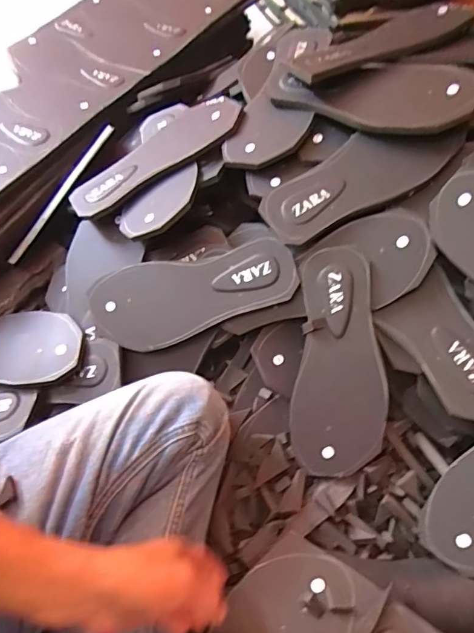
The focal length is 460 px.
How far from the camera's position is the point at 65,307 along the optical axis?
0.600m

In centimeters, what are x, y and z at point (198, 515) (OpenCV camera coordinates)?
(-3.7, 19.0, 44.4)

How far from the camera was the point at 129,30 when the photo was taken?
2.666 ft

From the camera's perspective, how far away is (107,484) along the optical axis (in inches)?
16.16

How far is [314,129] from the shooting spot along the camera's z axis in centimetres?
55.5

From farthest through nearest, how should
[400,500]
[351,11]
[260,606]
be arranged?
[351,11] > [400,500] > [260,606]

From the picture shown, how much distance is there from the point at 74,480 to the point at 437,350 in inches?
15.18

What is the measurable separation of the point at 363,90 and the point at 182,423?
0.436 meters

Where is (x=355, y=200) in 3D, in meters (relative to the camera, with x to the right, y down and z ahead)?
(0.134, -0.130, 0.517)

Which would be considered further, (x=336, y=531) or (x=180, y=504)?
(x=336, y=531)

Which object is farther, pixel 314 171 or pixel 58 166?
pixel 58 166

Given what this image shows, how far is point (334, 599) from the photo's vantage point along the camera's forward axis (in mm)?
411

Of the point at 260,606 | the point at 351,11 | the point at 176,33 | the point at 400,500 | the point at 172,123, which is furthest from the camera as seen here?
the point at 351,11

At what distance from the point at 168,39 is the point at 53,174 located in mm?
348

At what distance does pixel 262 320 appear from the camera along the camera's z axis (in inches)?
21.28

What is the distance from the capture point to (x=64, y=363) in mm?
541

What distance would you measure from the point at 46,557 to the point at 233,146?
473mm

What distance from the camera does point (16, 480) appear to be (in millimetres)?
410

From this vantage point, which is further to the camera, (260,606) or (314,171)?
(314,171)

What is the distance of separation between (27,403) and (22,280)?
0.630 feet

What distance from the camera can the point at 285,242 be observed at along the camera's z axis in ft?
1.702

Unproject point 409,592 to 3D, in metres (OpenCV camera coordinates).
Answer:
(0.159, 0.253, 0.426)

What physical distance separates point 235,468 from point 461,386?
0.843 feet
